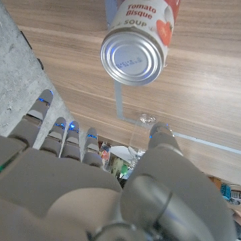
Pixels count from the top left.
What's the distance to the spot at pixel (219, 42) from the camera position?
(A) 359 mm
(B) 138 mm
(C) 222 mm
C
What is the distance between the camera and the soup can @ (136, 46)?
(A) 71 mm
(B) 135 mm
B
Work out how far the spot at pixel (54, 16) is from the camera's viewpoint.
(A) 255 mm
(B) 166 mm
A
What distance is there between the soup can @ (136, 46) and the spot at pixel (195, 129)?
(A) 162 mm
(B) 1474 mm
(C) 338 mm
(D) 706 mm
C
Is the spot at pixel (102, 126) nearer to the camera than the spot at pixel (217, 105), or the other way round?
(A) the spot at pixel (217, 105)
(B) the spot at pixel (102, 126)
A
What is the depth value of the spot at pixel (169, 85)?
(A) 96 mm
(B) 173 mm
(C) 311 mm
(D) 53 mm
C
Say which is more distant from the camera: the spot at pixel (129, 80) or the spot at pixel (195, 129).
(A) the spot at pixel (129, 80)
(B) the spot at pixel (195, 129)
B
